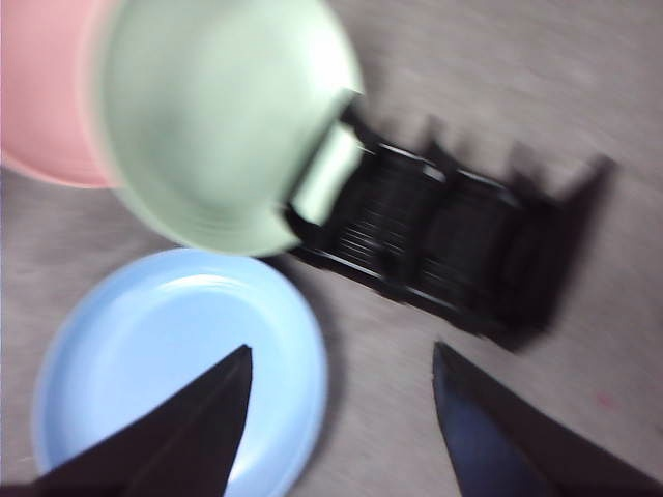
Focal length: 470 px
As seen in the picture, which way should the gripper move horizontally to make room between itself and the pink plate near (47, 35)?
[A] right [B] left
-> [A]
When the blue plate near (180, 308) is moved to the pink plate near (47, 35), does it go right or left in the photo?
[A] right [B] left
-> [B]
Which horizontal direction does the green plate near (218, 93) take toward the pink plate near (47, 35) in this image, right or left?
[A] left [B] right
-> [A]
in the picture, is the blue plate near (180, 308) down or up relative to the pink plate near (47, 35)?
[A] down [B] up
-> [A]
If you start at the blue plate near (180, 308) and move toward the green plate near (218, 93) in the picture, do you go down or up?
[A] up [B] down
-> [A]
